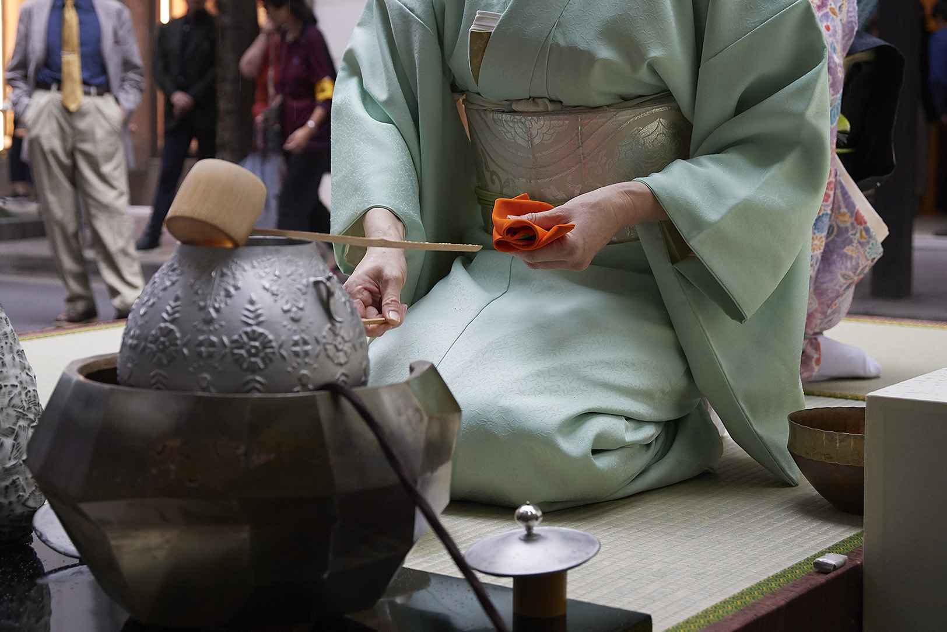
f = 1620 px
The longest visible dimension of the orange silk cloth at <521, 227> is 0.09 m.
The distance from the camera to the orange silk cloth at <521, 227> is 1.88 m.
